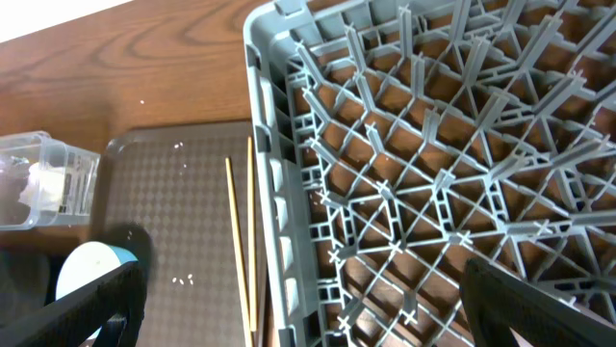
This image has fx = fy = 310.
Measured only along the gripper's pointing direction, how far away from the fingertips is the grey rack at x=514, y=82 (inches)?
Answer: 10.1
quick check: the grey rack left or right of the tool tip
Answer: right
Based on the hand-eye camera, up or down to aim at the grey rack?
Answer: up
